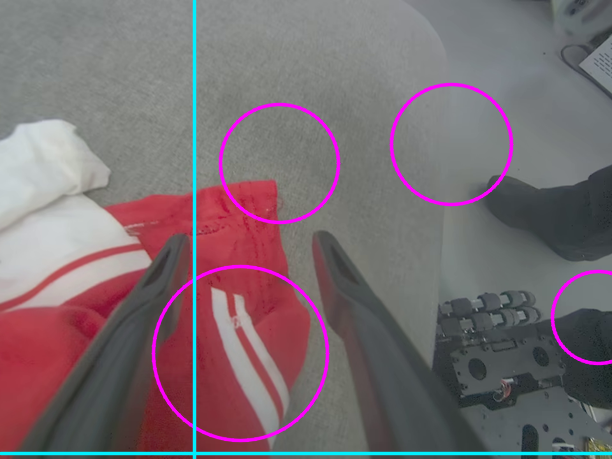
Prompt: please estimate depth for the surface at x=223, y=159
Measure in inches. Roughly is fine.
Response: 7

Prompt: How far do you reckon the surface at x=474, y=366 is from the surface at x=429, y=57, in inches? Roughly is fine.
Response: 14

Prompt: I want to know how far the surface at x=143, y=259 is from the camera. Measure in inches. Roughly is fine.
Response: 5

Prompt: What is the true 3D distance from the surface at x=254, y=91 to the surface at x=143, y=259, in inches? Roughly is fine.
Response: 5

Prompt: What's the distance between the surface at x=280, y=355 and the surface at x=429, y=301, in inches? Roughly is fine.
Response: 4

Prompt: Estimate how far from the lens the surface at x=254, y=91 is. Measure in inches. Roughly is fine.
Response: 8

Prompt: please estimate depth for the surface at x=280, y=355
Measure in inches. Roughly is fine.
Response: 5

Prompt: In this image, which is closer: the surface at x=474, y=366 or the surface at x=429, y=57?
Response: surface at x=429, y=57

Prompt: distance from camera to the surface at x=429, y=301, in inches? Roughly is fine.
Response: 8

